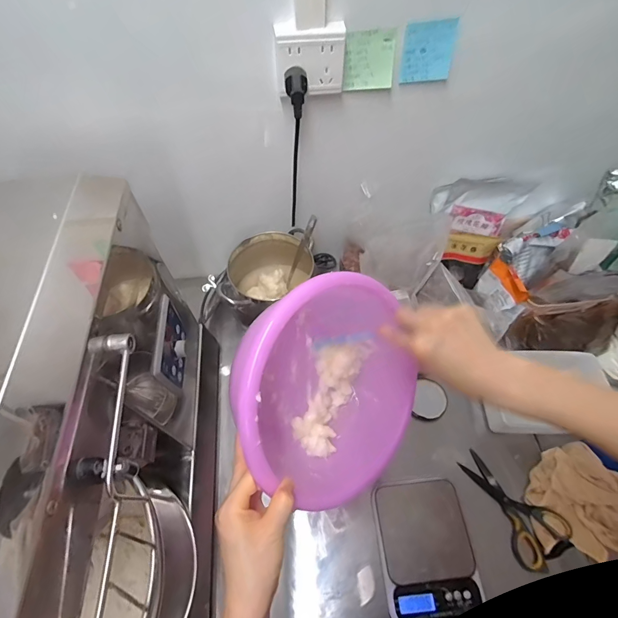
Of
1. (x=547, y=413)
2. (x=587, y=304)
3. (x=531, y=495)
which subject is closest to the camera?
(x=547, y=413)

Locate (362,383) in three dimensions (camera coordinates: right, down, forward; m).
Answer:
(0.080, 0.113, 0.544)

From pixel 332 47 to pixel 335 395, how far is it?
482mm

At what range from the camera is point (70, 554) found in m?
0.296

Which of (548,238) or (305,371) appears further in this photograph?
(548,238)

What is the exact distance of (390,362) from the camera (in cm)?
53.0

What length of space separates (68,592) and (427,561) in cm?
50.9

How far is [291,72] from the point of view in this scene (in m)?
0.491

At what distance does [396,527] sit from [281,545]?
1.121 feet

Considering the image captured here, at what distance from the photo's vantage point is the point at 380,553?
0.602 metres

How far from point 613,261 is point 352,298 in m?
0.717

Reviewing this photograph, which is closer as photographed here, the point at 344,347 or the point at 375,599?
the point at 344,347

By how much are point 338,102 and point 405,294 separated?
1.189ft

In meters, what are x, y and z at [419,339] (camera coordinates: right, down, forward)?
(0.110, 0.030, 0.359)

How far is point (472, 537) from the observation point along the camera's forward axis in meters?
0.614

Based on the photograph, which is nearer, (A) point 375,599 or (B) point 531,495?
(A) point 375,599

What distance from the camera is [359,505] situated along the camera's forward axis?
25.91 inches

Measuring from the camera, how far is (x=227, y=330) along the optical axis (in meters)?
0.834

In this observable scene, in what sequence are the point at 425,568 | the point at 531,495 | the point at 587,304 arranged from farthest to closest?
1. the point at 587,304
2. the point at 531,495
3. the point at 425,568

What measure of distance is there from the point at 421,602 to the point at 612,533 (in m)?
0.347

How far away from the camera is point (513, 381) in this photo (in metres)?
0.347

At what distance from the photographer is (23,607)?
0.230m

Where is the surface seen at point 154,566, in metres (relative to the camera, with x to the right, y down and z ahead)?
(-0.146, 0.243, 0.340)
